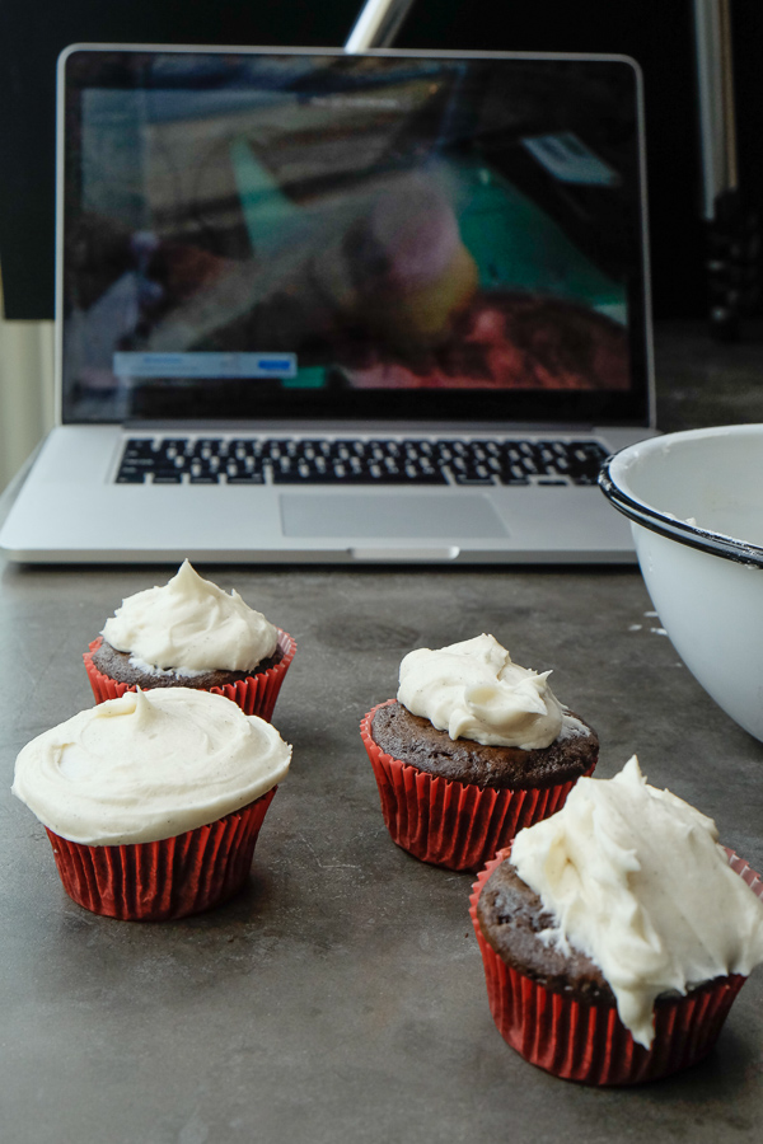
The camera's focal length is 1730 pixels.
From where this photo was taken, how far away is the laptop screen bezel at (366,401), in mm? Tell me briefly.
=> The laptop screen bezel at (366,401) has a depth from the camera of 966 millimetres.
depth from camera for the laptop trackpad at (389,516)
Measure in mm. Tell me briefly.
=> The laptop trackpad at (389,516) sits 850 millimetres from the camera.
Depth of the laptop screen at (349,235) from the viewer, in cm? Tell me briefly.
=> From where the picture was taken, the laptop screen at (349,235) is about 97.8 centimetres away.
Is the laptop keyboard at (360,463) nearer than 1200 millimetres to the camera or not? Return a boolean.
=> true
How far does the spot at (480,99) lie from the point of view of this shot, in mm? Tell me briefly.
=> The spot at (480,99) has a depth from the camera of 981 millimetres.
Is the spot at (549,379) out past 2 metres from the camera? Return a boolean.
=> false
